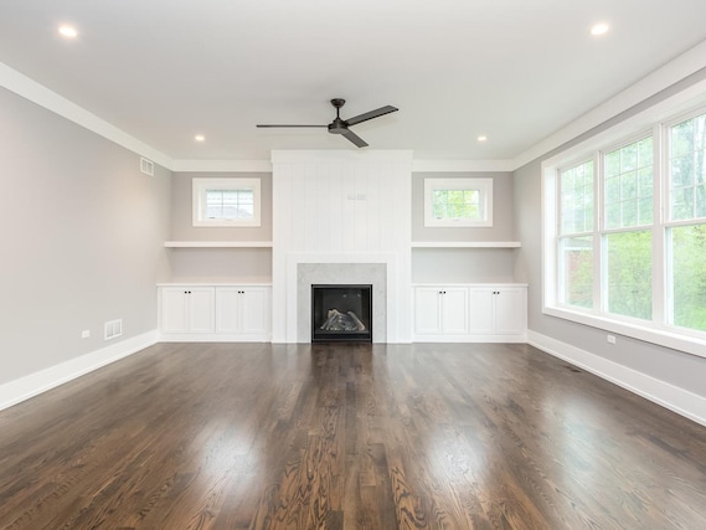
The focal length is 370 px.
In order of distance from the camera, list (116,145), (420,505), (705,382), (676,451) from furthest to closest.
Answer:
(116,145) > (705,382) > (676,451) > (420,505)

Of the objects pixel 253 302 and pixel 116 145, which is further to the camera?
pixel 253 302

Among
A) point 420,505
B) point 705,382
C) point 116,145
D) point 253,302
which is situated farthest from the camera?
point 253,302

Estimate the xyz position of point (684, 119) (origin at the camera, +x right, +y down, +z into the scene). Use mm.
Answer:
(2743, -1203, 3109)

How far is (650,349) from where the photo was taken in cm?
327

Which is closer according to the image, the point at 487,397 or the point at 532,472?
the point at 532,472

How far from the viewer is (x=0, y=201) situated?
2.92 m

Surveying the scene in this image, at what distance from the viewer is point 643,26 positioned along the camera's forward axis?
2.58 metres

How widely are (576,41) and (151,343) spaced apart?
5.88 meters

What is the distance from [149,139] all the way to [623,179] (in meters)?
5.60

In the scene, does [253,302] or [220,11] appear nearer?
[220,11]

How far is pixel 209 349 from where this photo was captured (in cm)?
501

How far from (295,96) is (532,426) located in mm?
3455

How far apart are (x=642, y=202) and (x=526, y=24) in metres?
2.14

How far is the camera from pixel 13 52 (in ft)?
9.10

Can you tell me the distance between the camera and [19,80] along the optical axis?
3.07m

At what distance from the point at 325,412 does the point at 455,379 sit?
5.06 ft

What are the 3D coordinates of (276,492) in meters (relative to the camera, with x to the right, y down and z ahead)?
(-0.39, 1.15, 1.84)

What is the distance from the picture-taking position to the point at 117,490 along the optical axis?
1.84m

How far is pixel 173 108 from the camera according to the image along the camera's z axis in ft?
12.6

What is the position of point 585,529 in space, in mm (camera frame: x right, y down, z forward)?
(1009, 1151, 1623)

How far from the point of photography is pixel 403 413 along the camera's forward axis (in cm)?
284

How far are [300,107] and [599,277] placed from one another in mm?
3740
